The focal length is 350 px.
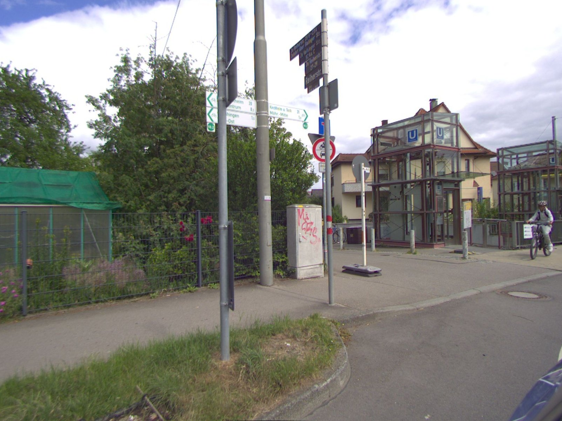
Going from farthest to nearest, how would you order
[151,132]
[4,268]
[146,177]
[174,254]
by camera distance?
[151,132] > [146,177] > [174,254] > [4,268]

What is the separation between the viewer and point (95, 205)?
8.06 meters

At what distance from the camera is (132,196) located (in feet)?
28.2

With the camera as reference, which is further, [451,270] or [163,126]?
[163,126]

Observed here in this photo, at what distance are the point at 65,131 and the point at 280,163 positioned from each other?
52.8 ft

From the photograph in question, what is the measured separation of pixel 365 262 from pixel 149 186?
644 centimetres

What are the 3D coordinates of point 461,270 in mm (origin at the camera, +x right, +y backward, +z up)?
(4182, -8263, -1345)

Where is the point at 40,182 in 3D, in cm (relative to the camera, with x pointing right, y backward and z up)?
(-565, -802, 62)

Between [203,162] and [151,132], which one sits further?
[151,132]

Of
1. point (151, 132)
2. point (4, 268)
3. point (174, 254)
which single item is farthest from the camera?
point (151, 132)

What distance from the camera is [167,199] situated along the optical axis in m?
8.51

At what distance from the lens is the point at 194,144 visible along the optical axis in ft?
31.9

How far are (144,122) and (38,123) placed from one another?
13.3 metres

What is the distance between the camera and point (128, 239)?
659cm

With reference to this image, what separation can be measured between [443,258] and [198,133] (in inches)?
300

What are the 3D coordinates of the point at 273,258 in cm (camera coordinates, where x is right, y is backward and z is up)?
(-15, -729, -97)

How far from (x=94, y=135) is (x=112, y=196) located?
196cm

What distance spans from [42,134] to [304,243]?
17.3 meters

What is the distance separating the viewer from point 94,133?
9.42 m

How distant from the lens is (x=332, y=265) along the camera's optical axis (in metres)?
9.54

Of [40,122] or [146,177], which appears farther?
[40,122]

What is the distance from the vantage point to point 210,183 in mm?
8794

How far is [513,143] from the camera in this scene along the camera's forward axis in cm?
2082
